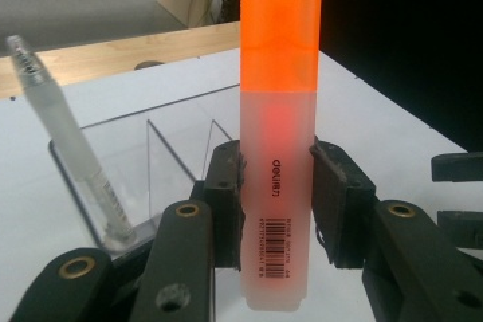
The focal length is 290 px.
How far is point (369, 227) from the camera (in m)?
0.075
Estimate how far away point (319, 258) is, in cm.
22.2
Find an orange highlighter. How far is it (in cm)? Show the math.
Location: (266, 102)
Edges: (244, 154), (311, 155)
Span in pixels = √((311 - 244)² + (155 - 154)²) = 67 px
Physical span ≈ 2.1 cm
Distance from the camera = focal length · physical span / span in pixels = 290 · 2.1 / 67 = 9.1 cm
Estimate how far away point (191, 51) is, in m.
0.420
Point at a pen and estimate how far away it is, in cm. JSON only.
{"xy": [43, 90], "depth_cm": 10.2}
